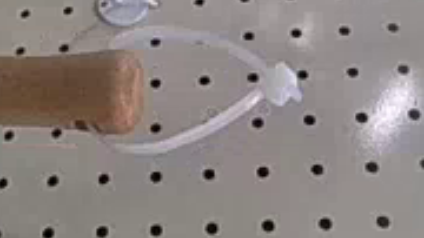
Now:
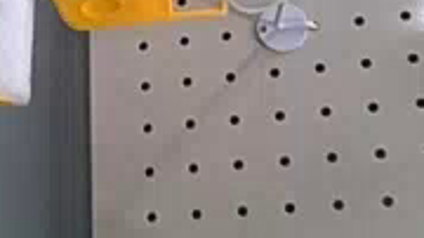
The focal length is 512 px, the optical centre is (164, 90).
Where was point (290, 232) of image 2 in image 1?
[101, 204]
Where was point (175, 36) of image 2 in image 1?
[17, 10]
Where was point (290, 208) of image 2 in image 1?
[104, 179]
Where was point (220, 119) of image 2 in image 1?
hidden
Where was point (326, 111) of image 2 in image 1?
[156, 84]
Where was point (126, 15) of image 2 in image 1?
out of view
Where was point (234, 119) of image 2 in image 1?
hidden
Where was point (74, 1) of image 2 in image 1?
out of view
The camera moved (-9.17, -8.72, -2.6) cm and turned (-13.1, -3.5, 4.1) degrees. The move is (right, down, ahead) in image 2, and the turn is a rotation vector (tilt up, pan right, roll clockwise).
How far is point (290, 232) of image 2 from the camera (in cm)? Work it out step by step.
Same point in image 1: (101, 204)
Lens distortion: small
Without the rotation = (101, 204) rotated by (13.1, 3.5, -4.1) degrees = (138, 88)
Shift in x = 138 − 290 = -152 px
Pixels from centre = 138 − 164 = -26 px
Depth = (focal length × move right − pixels from centre × move ahead) ÷ shift = (512 × (-9.17) − (-26) × (-2.6)) ÷ (-152) = (-4695.04 − 67.6) ÷ (-152) = -4762.64 ÷ (-152) = 31.3 cm
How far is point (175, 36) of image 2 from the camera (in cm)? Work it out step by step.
Same point in image 1: (17, 10)
Lens distortion: small
Without the rotation = (17, 10) rotated by (13.1, 3.5, -4.1) degrees = (33, -104)
Shift in x = 33 − 175 = -142 px
Pixels from centre = 33 − 164 = -131 px
Depth = (focal length × move right − pixels from centre × move ahead) ÷ shift = (512 × (-9.17) − (-131) × (-2.6)) ÷ (-142) = (-4695.04 − 340.6) ÷ (-142) = -5035.64 ÷ (-142) = 35.5 cm
